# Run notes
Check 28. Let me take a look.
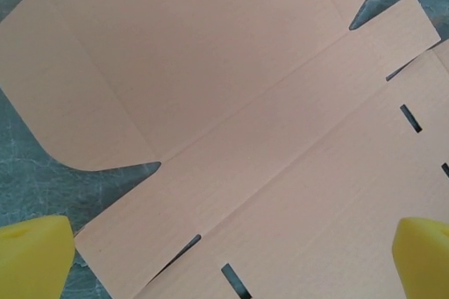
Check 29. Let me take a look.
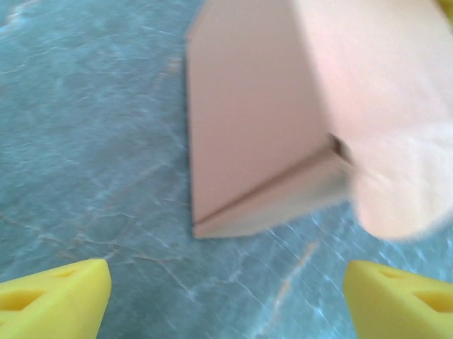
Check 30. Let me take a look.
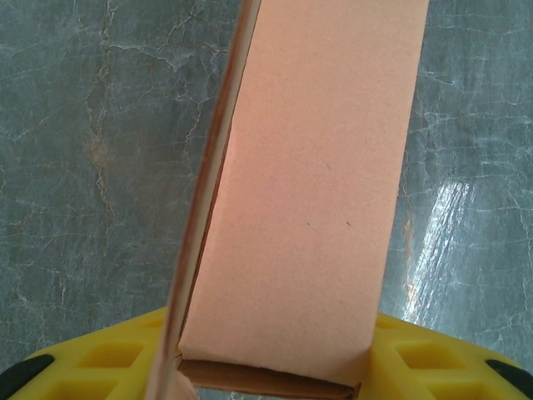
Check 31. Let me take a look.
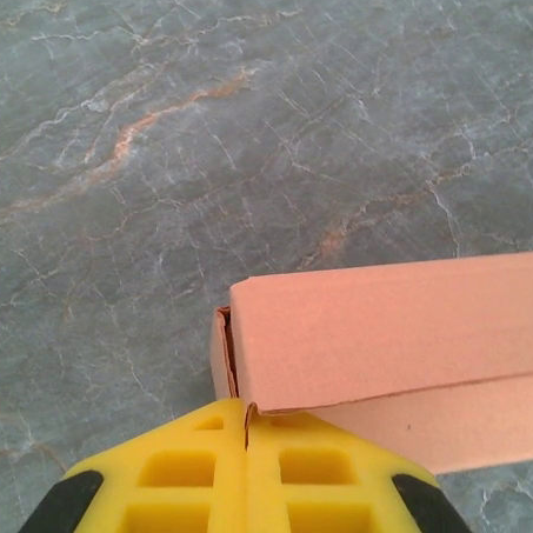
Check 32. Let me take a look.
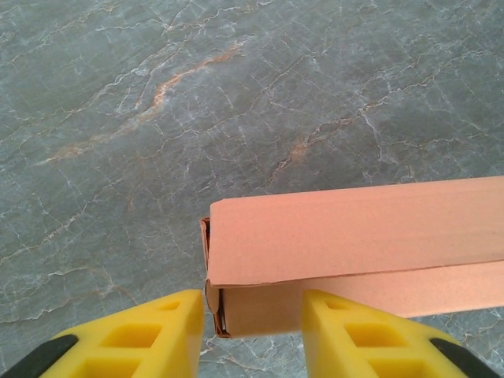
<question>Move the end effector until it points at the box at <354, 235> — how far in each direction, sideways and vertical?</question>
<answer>right: 3.1cm and up: 1.8cm</answer>
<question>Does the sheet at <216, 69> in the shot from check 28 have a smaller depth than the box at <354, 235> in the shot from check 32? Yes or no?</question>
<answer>no</answer>
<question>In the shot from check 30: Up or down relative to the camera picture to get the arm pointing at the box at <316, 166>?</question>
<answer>up</answer>
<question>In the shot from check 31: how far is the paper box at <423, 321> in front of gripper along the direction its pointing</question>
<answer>around 1.3cm</answer>
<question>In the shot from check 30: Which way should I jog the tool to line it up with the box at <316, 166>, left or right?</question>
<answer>right</answer>
